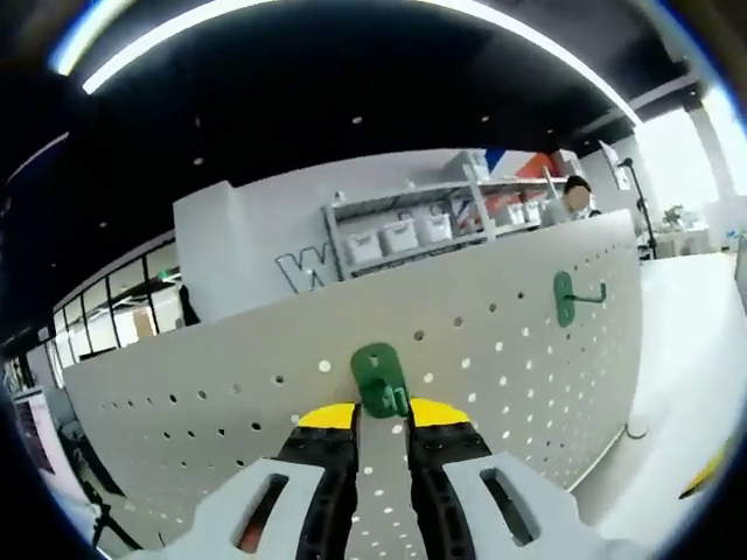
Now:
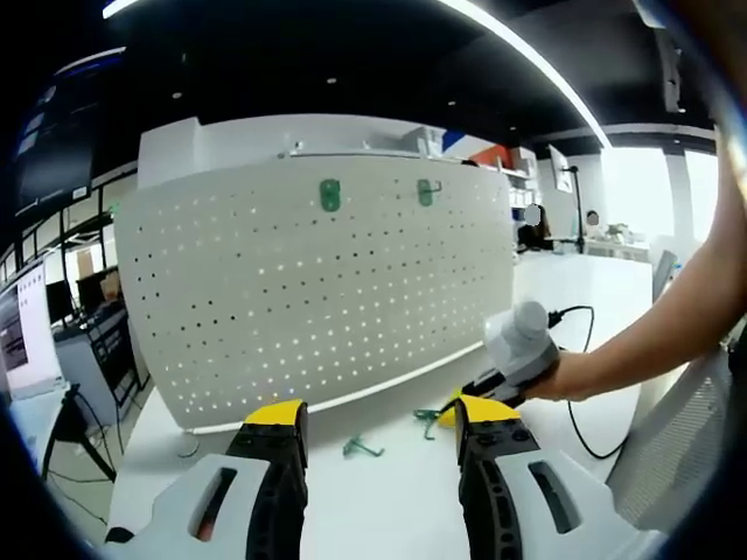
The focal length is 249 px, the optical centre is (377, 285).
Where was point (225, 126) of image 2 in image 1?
[259, 185]
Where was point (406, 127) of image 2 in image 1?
[447, 155]
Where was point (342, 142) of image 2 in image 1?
[385, 184]
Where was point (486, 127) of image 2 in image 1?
[523, 137]
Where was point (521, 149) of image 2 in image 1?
[561, 152]
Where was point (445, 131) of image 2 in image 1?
[485, 150]
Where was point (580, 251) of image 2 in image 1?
[654, 256]
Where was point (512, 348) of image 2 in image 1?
out of view
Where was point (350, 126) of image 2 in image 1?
[389, 165]
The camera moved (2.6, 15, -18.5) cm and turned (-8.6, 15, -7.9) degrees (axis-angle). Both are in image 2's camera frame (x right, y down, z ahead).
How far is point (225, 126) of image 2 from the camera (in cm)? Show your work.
Same point in image 1: (259, 185)
Lens distortion: too large to triangulate
Depth by eye ~ 200.6 cm
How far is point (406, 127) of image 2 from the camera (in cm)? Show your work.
Same point in image 1: (447, 155)
Lens distortion: too large to triangulate
Depth by eye ~ 294.1 cm
